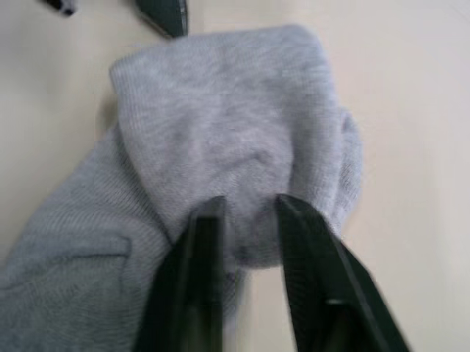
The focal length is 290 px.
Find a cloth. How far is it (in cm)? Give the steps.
Position in the image: (232, 115)
Edges: (23, 232), (357, 134)
Span in the image = √((357 − 23)² + (232 − 134)²) = 348 px
True span ≈ 12.7 cm
Depth = focal length × true span / span in the image = 290 × 12.7 / 348 = 10.6 cm
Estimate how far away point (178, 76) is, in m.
0.111
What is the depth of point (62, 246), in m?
0.086
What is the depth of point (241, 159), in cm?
10.7
